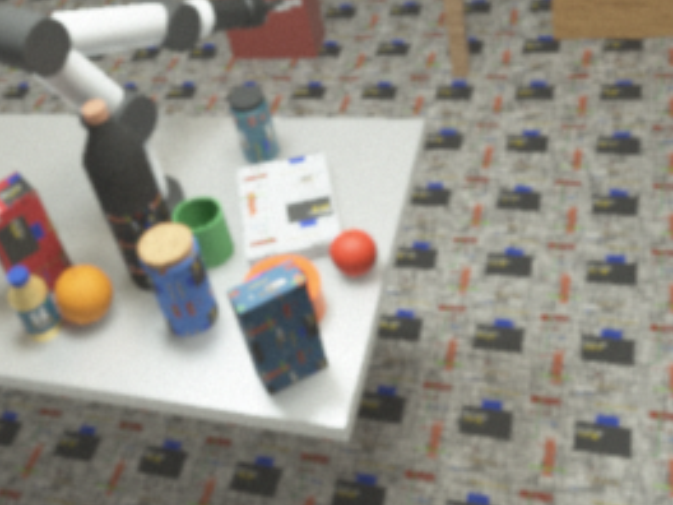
How far off is the box at <21, 230> from whoever took this picture?
About 133 cm.
Please verify whether the lens is less than 54 cm from the bottle at <123, 184>. (Y/N)
N.
Is pixel <271, 399> further away from the camera than pixel <658, 276>? (Y/N)
N.
what depth is the jar at <179, 279> at
About 124 cm.
Estimate the camera's range to pixel <39, 57>.
About 116 cm.
How far is pixel <296, 376> from where the picture was taken?
About 124 cm.
